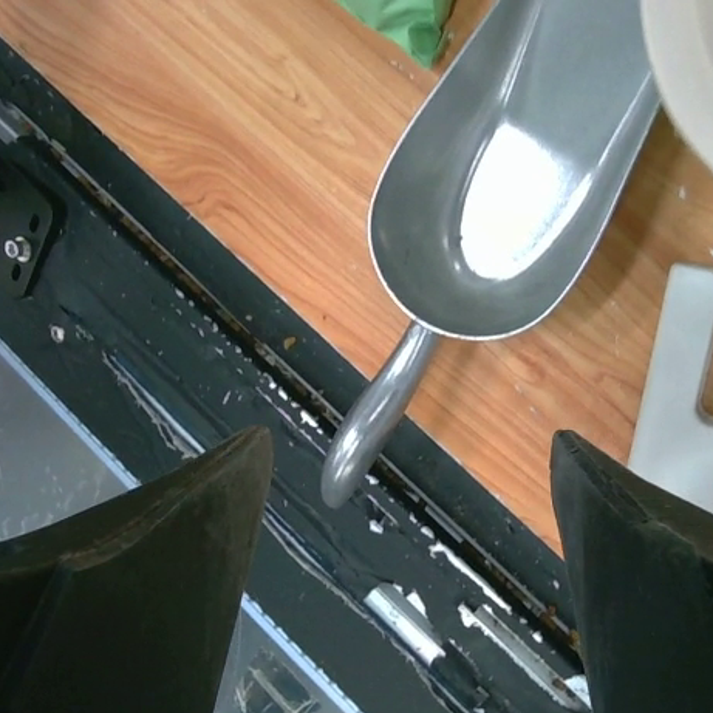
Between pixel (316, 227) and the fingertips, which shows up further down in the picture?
the fingertips

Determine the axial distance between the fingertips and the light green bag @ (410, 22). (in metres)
0.162 metres

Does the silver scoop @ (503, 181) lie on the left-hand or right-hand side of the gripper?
right

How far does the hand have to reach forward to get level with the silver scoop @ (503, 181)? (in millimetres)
128 millimetres

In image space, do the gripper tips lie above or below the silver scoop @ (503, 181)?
below

